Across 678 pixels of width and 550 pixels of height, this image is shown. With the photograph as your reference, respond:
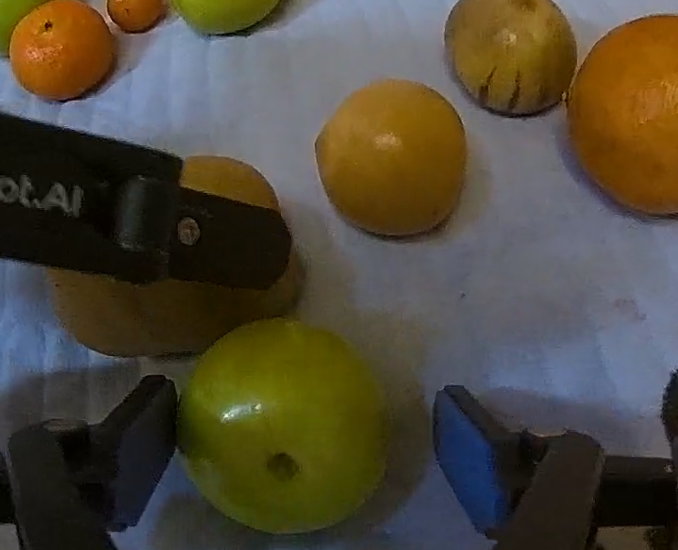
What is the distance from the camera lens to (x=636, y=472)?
0.289 feet

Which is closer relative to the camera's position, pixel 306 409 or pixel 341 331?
pixel 306 409

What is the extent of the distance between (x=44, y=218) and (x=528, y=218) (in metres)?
0.150

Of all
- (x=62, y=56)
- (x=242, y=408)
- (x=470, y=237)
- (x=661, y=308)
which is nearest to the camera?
(x=242, y=408)

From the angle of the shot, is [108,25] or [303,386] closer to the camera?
[303,386]

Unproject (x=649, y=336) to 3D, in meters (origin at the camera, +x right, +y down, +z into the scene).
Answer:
(0.085, 0.018, 0.180)

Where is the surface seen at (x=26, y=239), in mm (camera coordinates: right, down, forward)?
(-43, -4, 91)

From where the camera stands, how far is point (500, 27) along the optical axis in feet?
0.673

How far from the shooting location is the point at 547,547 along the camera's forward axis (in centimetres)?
6.8

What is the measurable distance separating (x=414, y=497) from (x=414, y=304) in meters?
0.055

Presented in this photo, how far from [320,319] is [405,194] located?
0.139 ft

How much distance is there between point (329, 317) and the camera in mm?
199

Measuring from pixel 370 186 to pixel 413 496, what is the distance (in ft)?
0.272

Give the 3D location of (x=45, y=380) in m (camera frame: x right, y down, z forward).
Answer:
(-0.088, 0.033, 0.199)

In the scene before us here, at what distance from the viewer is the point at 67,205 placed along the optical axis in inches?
3.69

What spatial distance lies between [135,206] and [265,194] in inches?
3.24

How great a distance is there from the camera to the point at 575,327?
0.609 feet

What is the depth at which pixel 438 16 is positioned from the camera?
256 mm

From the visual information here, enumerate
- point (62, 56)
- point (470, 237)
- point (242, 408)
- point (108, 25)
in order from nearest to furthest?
point (242, 408) → point (470, 237) → point (62, 56) → point (108, 25)

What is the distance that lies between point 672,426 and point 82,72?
0.238 metres

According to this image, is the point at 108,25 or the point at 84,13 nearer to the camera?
the point at 84,13

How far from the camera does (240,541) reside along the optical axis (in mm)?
168

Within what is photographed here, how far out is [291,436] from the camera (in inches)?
4.98
